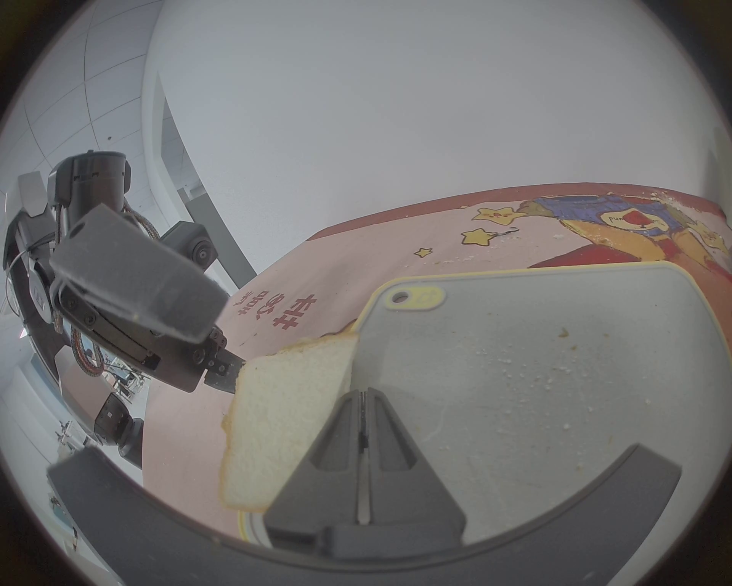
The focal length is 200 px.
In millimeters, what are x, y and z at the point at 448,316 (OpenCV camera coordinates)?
(52, 14, 118)

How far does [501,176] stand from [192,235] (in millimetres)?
432

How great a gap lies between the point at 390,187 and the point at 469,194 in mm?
178

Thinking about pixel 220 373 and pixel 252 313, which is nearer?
pixel 220 373

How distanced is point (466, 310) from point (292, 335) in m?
0.149

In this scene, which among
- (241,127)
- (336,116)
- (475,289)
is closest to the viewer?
(475,289)

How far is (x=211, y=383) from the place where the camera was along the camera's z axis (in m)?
0.106

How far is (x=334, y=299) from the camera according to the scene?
0.662 ft

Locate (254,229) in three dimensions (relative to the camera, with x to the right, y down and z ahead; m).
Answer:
(-0.536, -0.315, 0.865)

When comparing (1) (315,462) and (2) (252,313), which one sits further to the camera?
(2) (252,313)

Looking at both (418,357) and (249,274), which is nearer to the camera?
(418,357)

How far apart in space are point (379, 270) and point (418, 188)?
27.8 centimetres

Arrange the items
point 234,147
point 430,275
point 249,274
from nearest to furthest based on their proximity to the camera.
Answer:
point 430,275, point 234,147, point 249,274

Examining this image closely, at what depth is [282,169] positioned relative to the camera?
538 mm

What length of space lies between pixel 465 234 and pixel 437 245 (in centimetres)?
3.6

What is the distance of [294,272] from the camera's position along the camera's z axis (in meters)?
0.336

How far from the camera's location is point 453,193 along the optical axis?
1.142 ft

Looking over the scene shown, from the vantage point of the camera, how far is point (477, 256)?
0.524 feet

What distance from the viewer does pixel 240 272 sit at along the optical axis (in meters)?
2.046

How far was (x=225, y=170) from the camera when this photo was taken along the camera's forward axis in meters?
0.698

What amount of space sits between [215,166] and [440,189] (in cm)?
104.6

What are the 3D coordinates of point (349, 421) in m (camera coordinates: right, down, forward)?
(-0.006, 0.050, 0.069)

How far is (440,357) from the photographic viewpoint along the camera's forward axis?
0.320 ft
